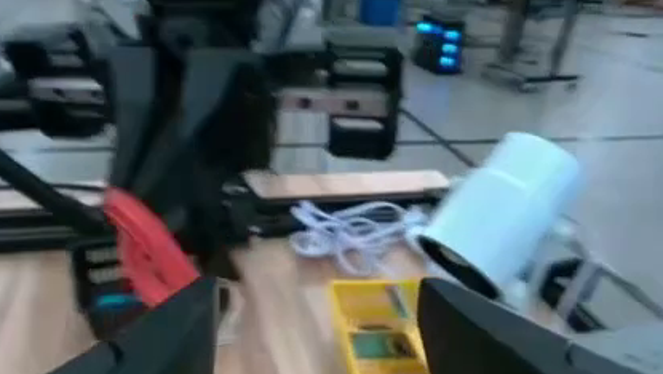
Q: The spot at pixel (397, 237) and the spot at pixel (214, 99): which one is nearer to the camera?
1. the spot at pixel (397, 237) 2. the spot at pixel (214, 99)
A: 2
Q: does the spot at pixel (158, 154) sit closer to the lens than the spot at pixel (427, 298) does
1. No 2. Yes
A: 1
Q: Report the depth difference of the spot at pixel (484, 114) with respect to the spot at pixel (662, 179).
1. 377 mm 2. 620 mm
A: 2
